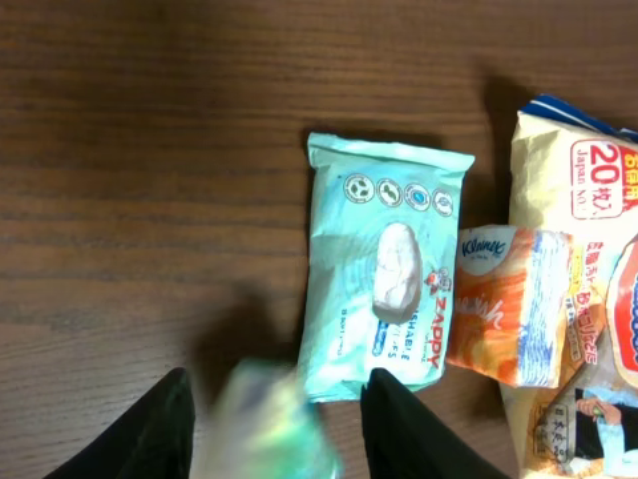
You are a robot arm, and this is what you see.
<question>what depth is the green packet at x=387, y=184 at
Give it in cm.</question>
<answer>The distance between the lens and the green packet at x=387, y=184 is 19.9cm.</answer>
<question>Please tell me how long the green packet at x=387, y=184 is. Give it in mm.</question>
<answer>Measured along its longest side, the green packet at x=387, y=184 is about 112mm.</answer>
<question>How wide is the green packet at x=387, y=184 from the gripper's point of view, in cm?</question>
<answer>To grasp the green packet at x=387, y=184, the gripper must open about 6.6cm.</answer>
